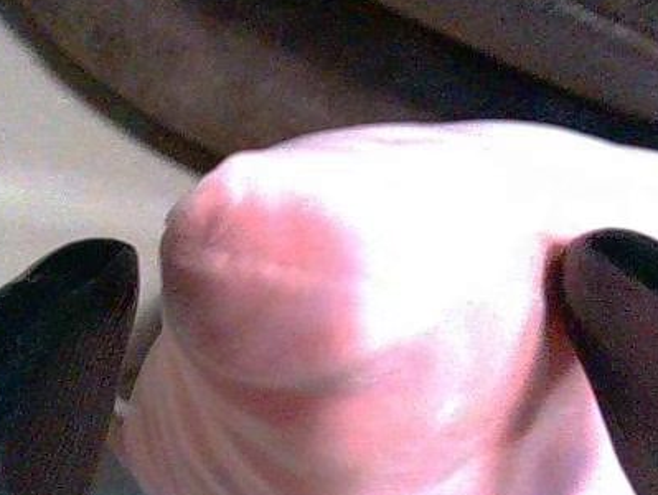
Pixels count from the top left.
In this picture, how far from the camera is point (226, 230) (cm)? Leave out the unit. 8.6
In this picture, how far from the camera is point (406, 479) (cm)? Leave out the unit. 9.5
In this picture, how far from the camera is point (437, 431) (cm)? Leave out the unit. 9.3
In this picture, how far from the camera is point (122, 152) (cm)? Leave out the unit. 32.4
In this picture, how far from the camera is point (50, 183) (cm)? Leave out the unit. 30.8
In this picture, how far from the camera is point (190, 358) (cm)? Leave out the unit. 9.5
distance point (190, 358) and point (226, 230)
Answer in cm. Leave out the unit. 2.1
